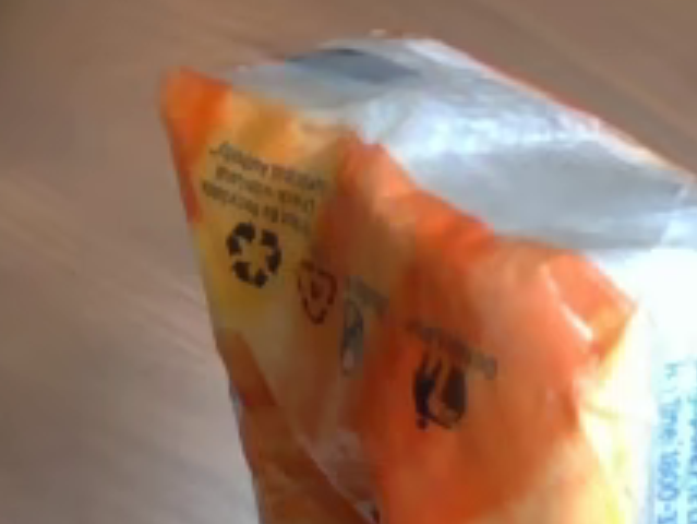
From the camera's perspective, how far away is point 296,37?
546 mm

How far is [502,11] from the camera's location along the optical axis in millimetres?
570

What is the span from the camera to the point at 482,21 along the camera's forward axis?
56.7 centimetres

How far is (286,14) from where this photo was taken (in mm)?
548

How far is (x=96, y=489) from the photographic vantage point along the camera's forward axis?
19.40 inches

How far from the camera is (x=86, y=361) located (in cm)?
50.2

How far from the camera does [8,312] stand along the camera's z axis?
1.639 feet

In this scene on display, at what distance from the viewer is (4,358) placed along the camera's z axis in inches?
19.53

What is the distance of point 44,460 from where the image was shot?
0.491 m
